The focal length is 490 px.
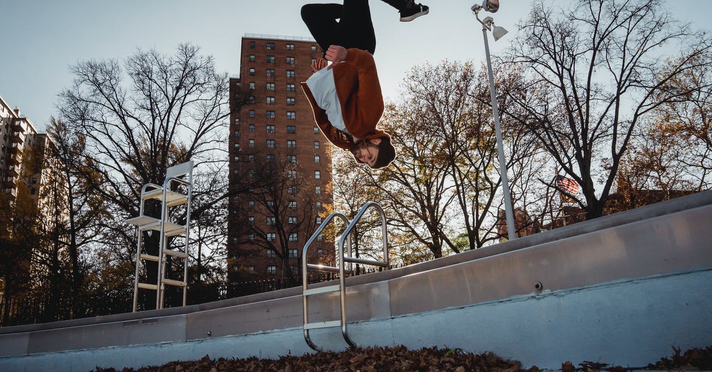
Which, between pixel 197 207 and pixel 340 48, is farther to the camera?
pixel 197 207

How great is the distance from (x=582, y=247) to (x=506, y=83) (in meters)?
22.5

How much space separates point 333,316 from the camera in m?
5.32

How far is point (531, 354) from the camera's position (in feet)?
12.0

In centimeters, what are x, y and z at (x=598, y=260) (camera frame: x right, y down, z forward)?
(167, 51, 341)

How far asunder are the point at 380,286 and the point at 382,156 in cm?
137

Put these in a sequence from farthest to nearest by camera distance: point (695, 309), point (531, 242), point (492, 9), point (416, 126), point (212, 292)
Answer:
point (416, 126)
point (492, 9)
point (212, 292)
point (531, 242)
point (695, 309)

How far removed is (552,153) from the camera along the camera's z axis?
22.8 m

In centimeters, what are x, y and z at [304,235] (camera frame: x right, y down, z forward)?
(-680, 652, 6475)

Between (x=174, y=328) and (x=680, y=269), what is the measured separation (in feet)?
20.3

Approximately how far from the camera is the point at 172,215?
27.1m

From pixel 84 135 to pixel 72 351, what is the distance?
69.7 feet

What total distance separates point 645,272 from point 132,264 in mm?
29541

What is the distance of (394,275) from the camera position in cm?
488

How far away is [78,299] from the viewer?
46.7ft

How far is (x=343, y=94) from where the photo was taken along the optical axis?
4324 millimetres

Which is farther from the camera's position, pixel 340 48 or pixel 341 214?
pixel 341 214

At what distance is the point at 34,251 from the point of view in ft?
93.3

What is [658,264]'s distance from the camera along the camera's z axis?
315 centimetres

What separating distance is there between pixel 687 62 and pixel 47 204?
113ft

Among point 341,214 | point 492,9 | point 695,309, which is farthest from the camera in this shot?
point 492,9

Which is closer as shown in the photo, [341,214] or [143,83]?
[341,214]

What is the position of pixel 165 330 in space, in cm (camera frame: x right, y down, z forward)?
(-271, 205, 705)
